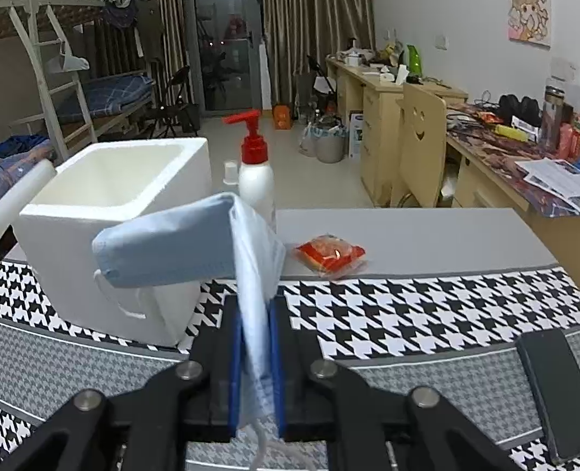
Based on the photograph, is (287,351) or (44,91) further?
(44,91)

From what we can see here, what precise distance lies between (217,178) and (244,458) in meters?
2.297

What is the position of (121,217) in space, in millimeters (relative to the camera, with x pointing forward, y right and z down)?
(225, -124, -12)

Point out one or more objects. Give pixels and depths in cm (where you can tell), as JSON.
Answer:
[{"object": "black-and-white houndstooth mat", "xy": [417, 316], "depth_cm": 35.3}, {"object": "dark phone", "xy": [559, 392]}, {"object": "red dispenser", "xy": [255, 169], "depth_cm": 33.2}, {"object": "grey desk", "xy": [417, 235], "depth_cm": 48.1}, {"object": "white open-topped foam box", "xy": [123, 197]}, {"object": "small orange-red wrapped packet", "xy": [330, 255], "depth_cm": 40.9}]

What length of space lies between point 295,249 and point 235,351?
0.359m

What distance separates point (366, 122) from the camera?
1.984 metres

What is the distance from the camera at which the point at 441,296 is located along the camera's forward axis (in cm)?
37.6

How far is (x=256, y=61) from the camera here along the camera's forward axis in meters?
3.479

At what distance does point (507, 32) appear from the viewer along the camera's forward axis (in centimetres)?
109.7

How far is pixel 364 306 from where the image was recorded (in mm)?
370

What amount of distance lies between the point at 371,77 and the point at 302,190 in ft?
2.875

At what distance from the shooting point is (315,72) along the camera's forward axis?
9.769ft

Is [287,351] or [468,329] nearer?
[287,351]

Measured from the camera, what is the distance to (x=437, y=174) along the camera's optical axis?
1014 mm

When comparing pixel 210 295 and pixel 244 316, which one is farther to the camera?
pixel 210 295

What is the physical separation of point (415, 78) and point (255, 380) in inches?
83.45

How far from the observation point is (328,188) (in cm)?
223.3

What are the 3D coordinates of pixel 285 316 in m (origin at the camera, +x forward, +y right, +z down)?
(0.106, -0.001, 0.026)
